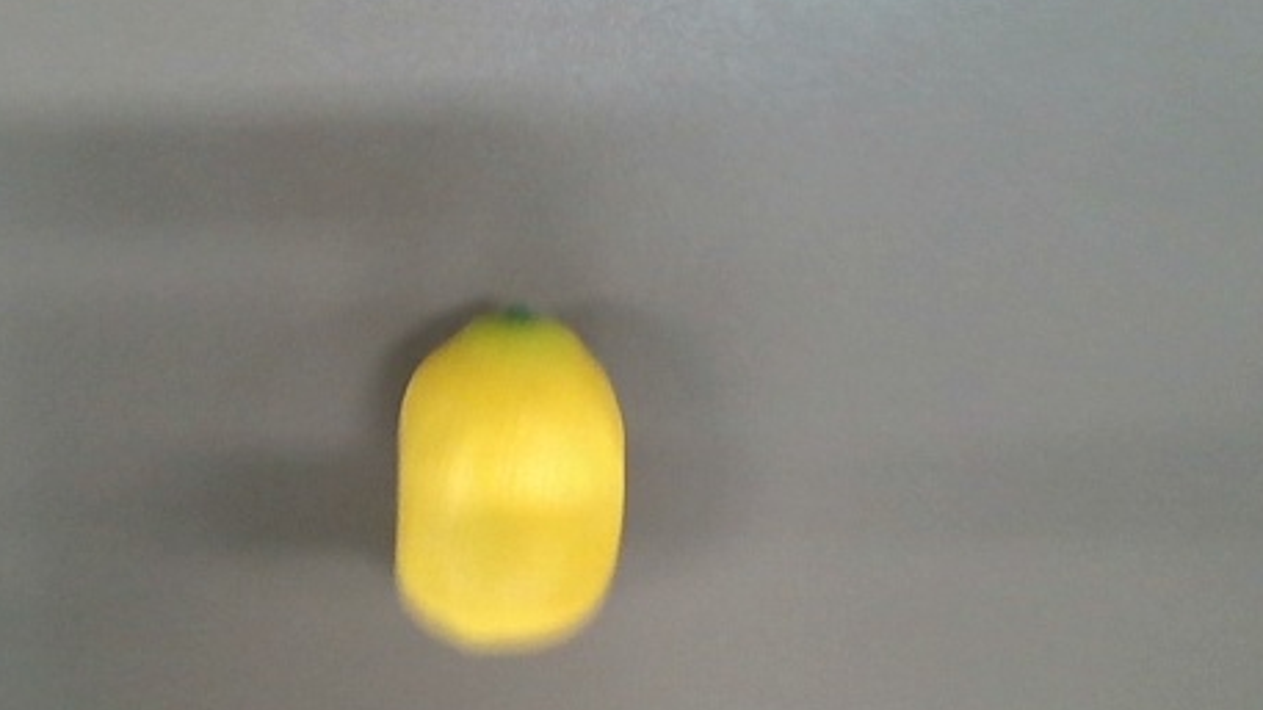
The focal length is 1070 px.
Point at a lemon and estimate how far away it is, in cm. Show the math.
Position in the image: (512, 443)
Endpoints: (399, 480), (623, 480)
Apparent size = 623 - 399 = 224 px
True size: about 5.4 cm
Depth = focal length * true size / apparent size = 1070 * 5.4 / 224 = 25.8 cm
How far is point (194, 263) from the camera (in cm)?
28.9
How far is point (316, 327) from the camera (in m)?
0.29
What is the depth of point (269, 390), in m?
0.30
